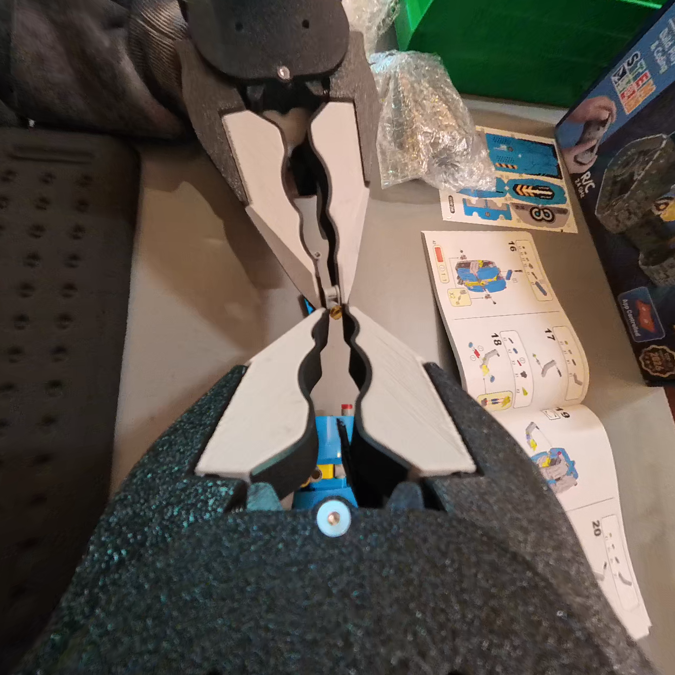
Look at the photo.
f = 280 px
- depth margin pixel (521, 32) over pixel (13, 470): 116 millimeters
- the plastic bag at (420, 120) distance from pixel (584, 109): 220 millimeters
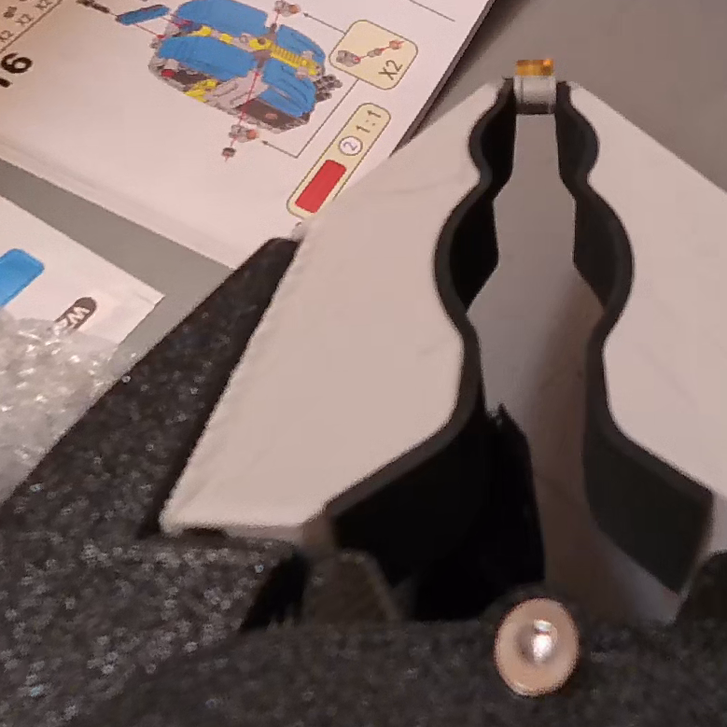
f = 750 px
- depth margin the open instruction booklet at (233, 1) over the orange pin at (534, 86): 88 millimeters
- the orange pin at (534, 86) distance from pixel (243, 383): 79 millimeters
